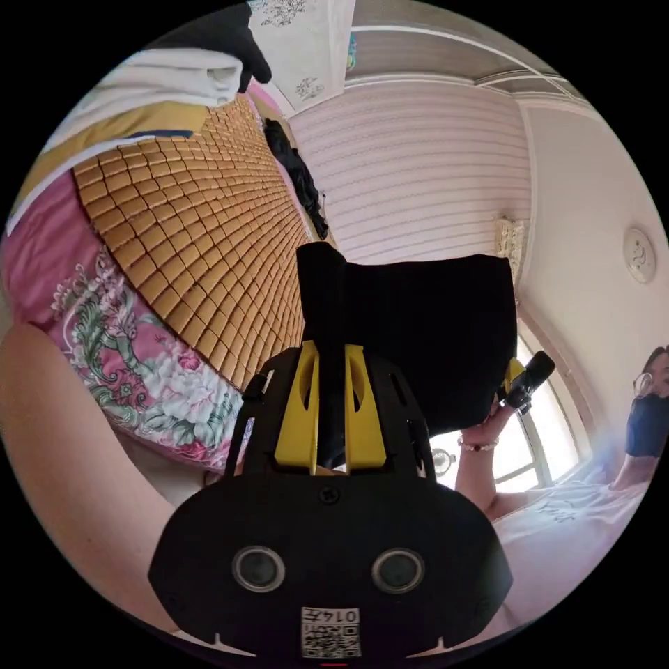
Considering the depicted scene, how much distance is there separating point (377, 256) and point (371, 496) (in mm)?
2341

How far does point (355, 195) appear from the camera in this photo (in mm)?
1605

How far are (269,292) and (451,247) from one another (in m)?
2.441

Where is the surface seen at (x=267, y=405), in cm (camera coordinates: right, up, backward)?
(-2.9, -2.7, -7.7)

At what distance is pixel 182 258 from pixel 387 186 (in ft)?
6.713

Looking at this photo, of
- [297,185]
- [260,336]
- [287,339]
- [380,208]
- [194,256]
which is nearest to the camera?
[194,256]

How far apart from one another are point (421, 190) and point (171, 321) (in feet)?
7.485

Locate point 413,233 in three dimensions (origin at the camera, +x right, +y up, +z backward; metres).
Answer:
(0.862, 1.197, -1.897)

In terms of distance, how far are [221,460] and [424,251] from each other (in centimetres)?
252.1

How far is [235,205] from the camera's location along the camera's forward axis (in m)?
0.343

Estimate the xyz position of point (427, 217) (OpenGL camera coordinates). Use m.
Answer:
(0.992, 1.342, -1.749)

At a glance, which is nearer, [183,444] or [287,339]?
[183,444]

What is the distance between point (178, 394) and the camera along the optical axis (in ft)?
0.604

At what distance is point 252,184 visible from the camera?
1.387ft

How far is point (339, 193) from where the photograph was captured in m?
1.586

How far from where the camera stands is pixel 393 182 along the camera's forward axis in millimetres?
1486

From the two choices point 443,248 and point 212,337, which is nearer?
point 212,337

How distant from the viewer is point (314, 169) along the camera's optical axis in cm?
140.3

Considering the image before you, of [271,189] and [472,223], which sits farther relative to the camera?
[472,223]

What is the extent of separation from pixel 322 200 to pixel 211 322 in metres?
1.904

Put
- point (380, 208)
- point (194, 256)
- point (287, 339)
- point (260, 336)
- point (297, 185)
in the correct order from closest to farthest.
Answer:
point (194, 256) < point (260, 336) < point (287, 339) < point (297, 185) < point (380, 208)

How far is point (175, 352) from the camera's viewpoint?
0.191 metres

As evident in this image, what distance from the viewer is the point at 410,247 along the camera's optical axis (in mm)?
2023
